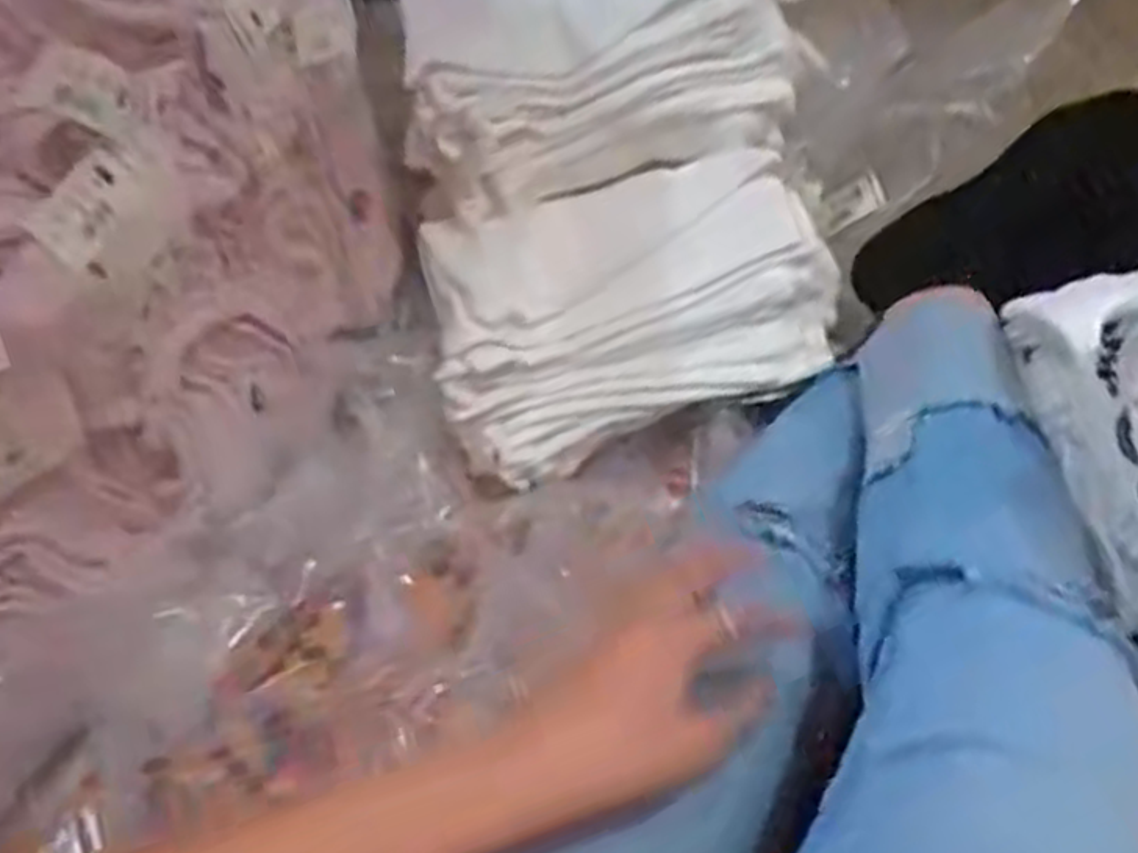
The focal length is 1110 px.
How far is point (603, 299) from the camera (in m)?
0.659
